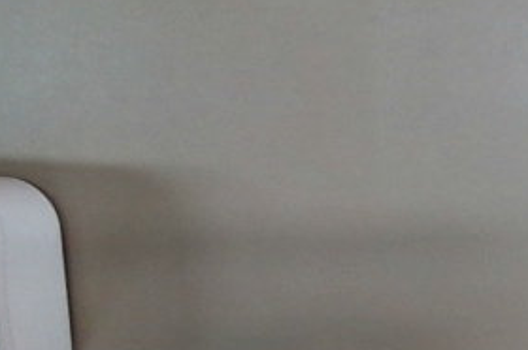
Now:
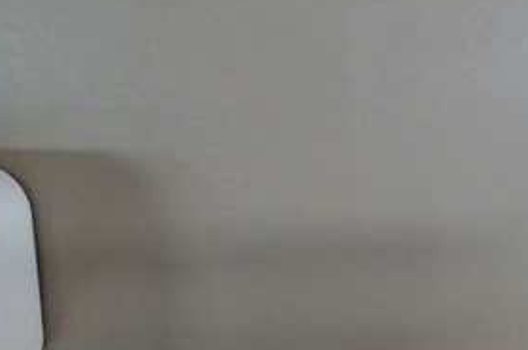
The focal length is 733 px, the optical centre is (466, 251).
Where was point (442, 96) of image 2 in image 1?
[463, 111]
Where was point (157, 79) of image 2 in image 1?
[182, 95]
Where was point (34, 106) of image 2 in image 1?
[63, 121]
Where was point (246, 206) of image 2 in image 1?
[268, 220]
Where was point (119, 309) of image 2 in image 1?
[145, 321]
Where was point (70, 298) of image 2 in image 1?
[98, 310]
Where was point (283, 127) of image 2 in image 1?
[306, 142]
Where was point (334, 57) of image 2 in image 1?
[356, 72]
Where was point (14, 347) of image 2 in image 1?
out of view
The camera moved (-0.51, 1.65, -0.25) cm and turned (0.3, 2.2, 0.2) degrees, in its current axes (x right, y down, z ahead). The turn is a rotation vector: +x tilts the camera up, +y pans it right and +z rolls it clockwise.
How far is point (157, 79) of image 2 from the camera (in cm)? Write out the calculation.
Same point in image 1: (182, 95)
Lens distortion: small
Corrected for the turn = (182, 95) rotated by (-0.3, -2.2, -0.2) degrees = (149, 98)
Shift in y = 98 - 79 = 19 px
Pixels from centre = 98 - 251 = -153 px
Depth = (focal length · move down - pixels from centre · move ahead) / shift = (733 · 1.65 - (-153) · (-0.25)) / 19 = (1209.45 - 38.25) / 19 = 1171.2 / 19 = 61.6 cm
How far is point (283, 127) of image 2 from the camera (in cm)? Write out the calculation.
Same point in image 1: (306, 142)
Lens distortion: small
Corrected for the turn = (306, 142) rotated by (-0.3, -2.2, -0.2) degrees = (276, 146)
Shift in y = 146 - 127 = 19 px
Pixels from centre = 146 - 251 = -105 px
Depth = (focal length · move down - pixels from centre · move ahead) / shift = (733 · 1.65 - (-105) · (-0.25)) / 19 = (1209.45 - 26.25) / 19 = 1183.2 / 19 = 62.3 cm
